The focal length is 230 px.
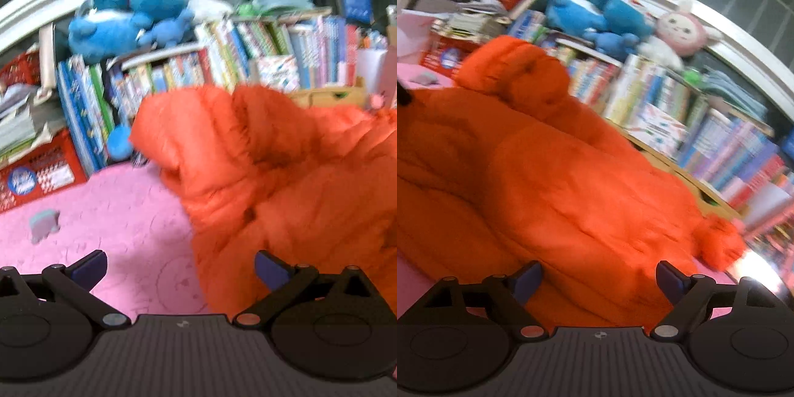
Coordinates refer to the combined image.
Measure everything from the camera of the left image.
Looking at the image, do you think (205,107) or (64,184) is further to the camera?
(64,184)

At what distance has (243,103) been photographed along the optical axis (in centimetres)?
21.3

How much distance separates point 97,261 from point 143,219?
22.0 centimetres

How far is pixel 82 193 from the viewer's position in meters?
0.446

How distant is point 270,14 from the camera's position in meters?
0.453

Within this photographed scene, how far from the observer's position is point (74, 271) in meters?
0.091

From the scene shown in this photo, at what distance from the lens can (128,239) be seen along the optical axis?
0.302 m

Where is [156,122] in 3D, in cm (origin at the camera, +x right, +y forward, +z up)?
(-4.4, 22.6, 8.1)

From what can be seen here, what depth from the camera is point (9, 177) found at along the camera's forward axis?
441 mm

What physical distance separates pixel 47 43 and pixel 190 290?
0.551m

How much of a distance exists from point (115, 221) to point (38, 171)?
30.4 centimetres

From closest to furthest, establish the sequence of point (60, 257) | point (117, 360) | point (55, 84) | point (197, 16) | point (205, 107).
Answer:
point (117, 360)
point (205, 107)
point (60, 257)
point (55, 84)
point (197, 16)

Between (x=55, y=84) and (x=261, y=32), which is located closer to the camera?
(x=55, y=84)

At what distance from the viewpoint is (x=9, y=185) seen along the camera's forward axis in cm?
45.0

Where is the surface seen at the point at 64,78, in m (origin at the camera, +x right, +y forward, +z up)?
(-0.291, 0.382, 0.268)

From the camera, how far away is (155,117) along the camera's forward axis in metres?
0.226

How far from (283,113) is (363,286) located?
204 millimetres
